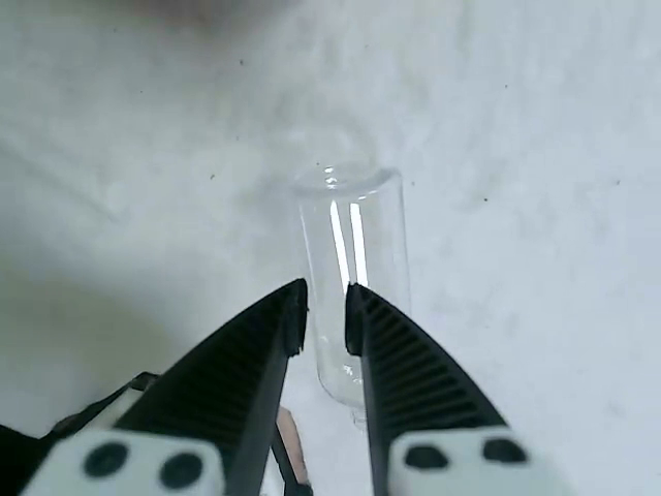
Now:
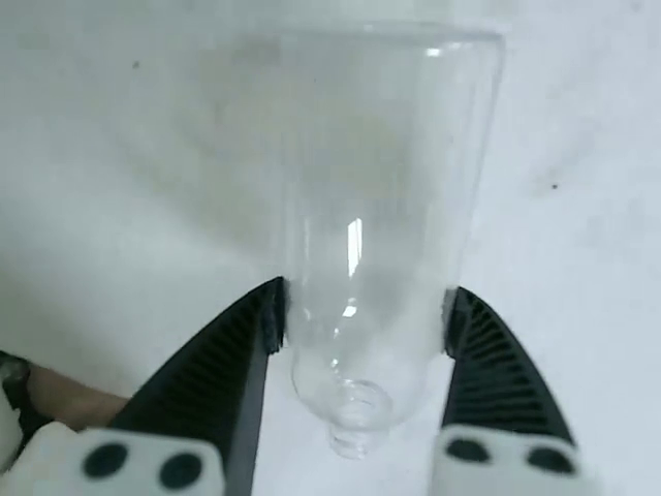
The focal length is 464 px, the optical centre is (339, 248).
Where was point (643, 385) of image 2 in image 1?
[592, 325]
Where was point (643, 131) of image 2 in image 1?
[528, 152]
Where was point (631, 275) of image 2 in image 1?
[553, 247]
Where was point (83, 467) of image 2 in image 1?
on the gripper
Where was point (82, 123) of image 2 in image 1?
[170, 226]
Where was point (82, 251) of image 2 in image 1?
[181, 307]
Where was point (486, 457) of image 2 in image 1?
on the gripper
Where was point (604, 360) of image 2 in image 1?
[555, 311]
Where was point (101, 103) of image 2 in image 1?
[180, 212]
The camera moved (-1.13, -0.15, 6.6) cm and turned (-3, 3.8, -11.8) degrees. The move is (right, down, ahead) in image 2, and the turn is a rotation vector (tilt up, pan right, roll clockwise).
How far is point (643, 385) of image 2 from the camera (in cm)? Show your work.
Same point in image 1: (592, 325)
Lens distortion: small
With the camera's turn undone = (592, 325) rotated by (3, -3.8, 11.8) degrees = (534, 343)
Disparity in x = 534 - 643 = -109 px
Pixels from centre = 534 - 339 = 195 px
Depth = (focal length × move right - pixels from centre × move ahead) / disparity = (464 × (-1.13) - 195 × 6.6) / (-109) = (-524.32 - 1287) / (-109) = -1811.32 / (-109) = 16.6 cm
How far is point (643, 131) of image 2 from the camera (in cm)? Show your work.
Same point in image 1: (528, 152)
Lens distortion: small
With the camera's turn undone = (528, 152) rotated by (3, -3.8, 11.8) degrees = (513, 166)
Disparity in x = 513 - 643 = -130 px
Pixels from centre = 513 - 339 = 174 px
Depth = (focal length × move right - pixels from centre × move ahead) / disparity = (464 × (-1.13) - 174 × 6.6) / (-130) = (-524.32 - 1148.4) / (-130) = -1672.72 / (-130) = 12.9 cm
